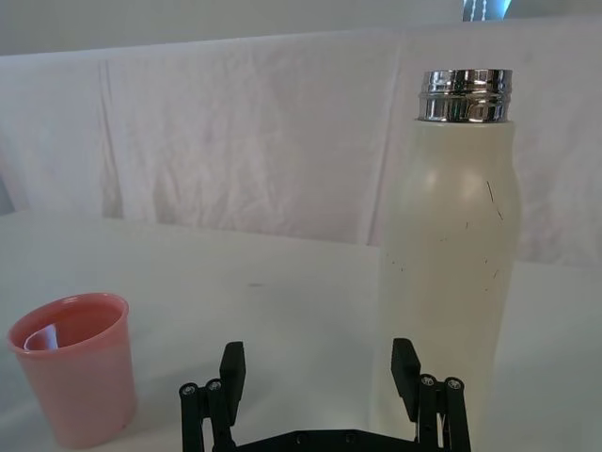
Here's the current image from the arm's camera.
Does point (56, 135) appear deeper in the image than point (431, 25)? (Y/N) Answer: Y
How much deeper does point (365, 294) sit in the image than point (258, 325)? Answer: 0.058 metres
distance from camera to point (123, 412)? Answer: 0.255 metres
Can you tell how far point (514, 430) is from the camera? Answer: 0.250 metres
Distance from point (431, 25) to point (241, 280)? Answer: 0.430 metres
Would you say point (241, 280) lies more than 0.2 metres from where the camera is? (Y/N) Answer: Y
